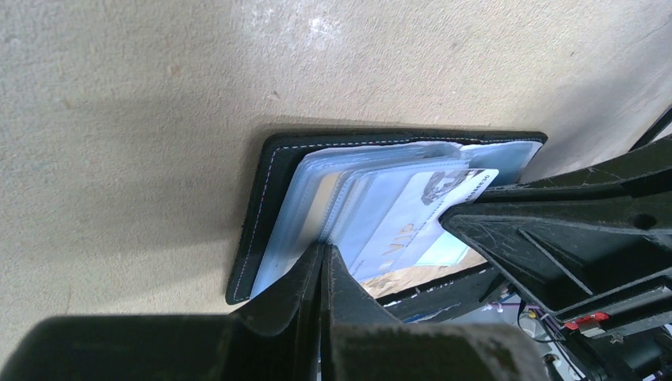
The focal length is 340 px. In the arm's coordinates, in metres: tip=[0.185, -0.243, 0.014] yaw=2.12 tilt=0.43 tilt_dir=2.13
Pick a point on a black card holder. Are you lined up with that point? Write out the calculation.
Black card holder: pixel (288, 146)
Spot straight below the gripper: (312, 228)
Offset right in the picture ≈ -0.009 m
Offset up in the picture ≈ 0.057 m
Picture right, in the arm's axes = (cos(yaw), sin(yaw)) = (cos(2.12), sin(2.12)) = (-0.522, 0.853)
Picture up, in the arm's axes = (-sin(yaw), cos(yaw)) = (-0.853, -0.522)
Move = offset right × picture right + offset up × picture up = -0.009 × (-0.522, 0.853) + 0.057 × (-0.853, -0.522) = (-0.044, -0.037) m
Target = tip + move = (0.185, -0.243) + (-0.044, -0.037) = (0.141, -0.280) m
Length of the move = √((-0.044)² + (-0.037)²) = 0.057 m
Lined up (within 0.02 m)? 0.057 ≥ 0.02, so no
